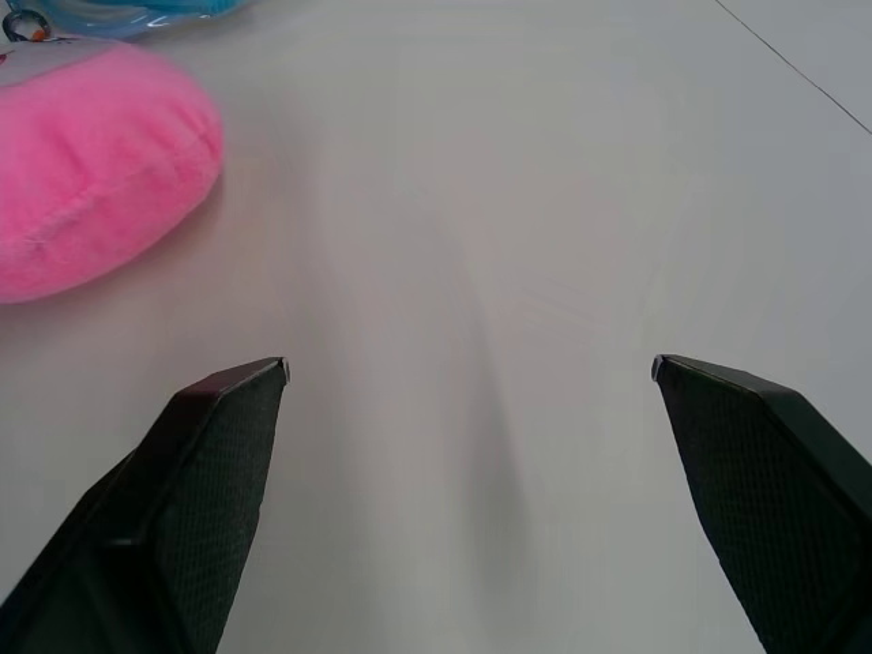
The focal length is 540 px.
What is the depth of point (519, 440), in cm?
17.1
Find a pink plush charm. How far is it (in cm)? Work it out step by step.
Location: (111, 143)
Edges: (111, 42), (111, 269)
Span in the image = 269 − 42 = 227 px
True span ≈ 6.3 cm
Distance from the camera = focal length × true span ÷ span in the image = 540 × 6.3 ÷ 227 = 15.0 cm
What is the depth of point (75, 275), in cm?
14.8
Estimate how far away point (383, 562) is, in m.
0.15
